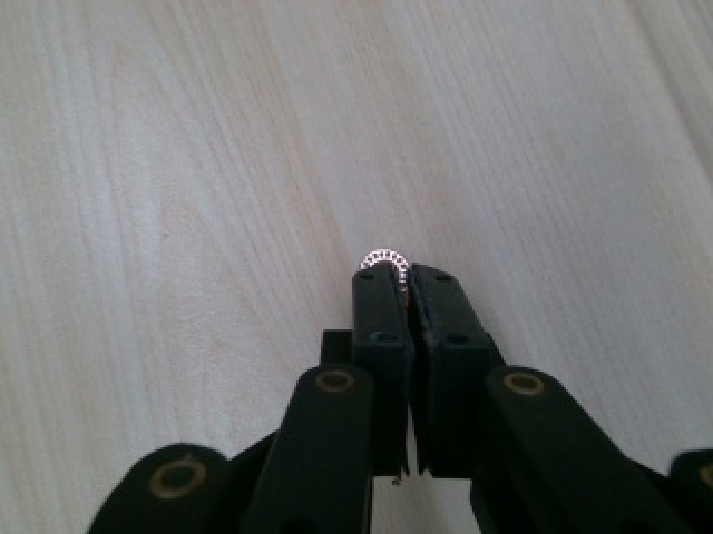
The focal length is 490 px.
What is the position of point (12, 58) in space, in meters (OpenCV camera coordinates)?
(-0.090, -0.054, 0.124)

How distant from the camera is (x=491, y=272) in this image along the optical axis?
0.381 feet

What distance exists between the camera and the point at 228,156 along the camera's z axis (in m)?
0.120

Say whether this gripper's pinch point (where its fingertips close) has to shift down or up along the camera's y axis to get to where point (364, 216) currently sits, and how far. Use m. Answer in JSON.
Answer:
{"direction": "up", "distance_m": 0.021}

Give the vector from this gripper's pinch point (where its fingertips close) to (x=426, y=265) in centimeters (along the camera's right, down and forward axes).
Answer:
(0.9, -0.9, 0.4)

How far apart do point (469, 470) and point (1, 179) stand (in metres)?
0.129

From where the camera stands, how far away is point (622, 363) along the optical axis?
0.113 m

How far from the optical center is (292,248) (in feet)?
0.385

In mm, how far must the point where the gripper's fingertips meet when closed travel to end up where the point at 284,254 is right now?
28

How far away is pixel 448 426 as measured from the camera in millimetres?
77

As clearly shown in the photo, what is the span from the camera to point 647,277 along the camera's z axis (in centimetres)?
11.5

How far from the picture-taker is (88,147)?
12.1 cm

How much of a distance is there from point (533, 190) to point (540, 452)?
0.077m

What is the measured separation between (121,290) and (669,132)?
14.0cm

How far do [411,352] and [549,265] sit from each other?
0.055 metres

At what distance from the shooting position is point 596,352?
114mm

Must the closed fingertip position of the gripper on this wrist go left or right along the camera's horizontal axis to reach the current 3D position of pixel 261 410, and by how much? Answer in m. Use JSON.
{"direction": "left", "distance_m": 0.030}

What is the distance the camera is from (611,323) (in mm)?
114

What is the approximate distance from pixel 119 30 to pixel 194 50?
2.1 centimetres

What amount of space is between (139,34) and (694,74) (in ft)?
0.461

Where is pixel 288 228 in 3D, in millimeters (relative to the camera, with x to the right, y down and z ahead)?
(-17, -10, 118)

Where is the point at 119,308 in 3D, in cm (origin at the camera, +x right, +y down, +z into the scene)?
(-5.8, 1.0, 11.7)
